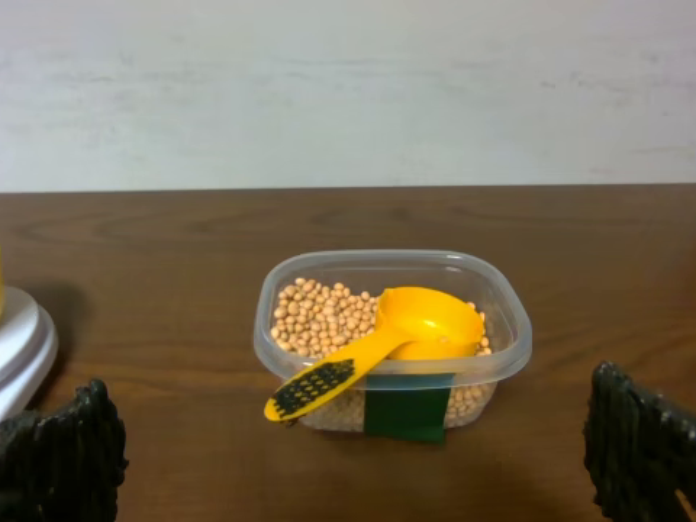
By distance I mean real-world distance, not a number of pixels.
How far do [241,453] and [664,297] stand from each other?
383mm

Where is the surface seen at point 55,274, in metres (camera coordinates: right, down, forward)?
(-0.275, 0.013, 0.436)

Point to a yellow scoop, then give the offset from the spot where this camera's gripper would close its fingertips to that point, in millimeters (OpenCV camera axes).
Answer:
[382,348], offset (19, 10, 147)

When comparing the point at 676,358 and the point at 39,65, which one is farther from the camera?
the point at 39,65

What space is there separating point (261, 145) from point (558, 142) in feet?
1.251

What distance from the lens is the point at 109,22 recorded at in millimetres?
502

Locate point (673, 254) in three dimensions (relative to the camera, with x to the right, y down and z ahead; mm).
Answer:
(336, -7, 486)

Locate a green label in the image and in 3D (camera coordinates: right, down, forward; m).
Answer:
[408, 403], at (0.033, 0.080, 0.264)

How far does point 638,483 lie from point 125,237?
516 millimetres

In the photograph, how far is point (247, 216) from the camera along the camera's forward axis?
0.545 meters

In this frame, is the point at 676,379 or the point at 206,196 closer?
the point at 676,379

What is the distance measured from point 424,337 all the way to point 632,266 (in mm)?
319

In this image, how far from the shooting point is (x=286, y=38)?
524 millimetres

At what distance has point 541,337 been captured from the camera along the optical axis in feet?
1.220

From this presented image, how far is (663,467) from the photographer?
69 mm

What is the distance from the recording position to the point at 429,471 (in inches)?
10.64

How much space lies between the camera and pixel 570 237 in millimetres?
516

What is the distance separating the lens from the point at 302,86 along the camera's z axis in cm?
55.1

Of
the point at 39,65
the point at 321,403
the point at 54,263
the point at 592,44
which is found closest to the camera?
the point at 321,403
